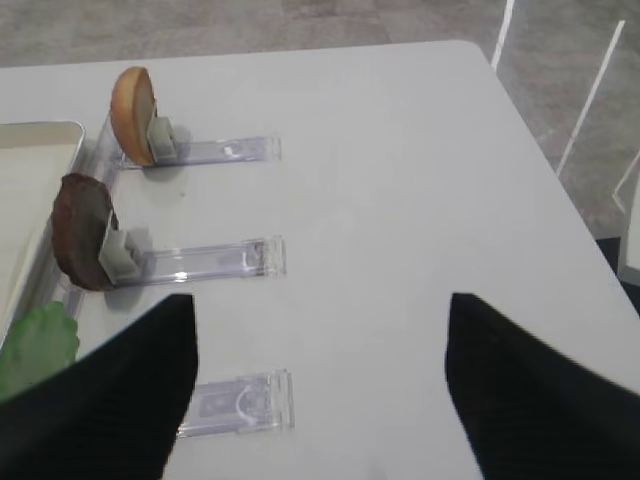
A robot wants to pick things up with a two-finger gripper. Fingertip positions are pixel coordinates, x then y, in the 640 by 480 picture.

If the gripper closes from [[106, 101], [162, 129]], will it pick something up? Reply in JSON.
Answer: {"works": true}

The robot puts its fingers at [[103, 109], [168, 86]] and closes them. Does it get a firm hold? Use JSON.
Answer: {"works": true}

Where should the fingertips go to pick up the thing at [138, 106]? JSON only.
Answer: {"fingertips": [[101, 107], [171, 112]]}

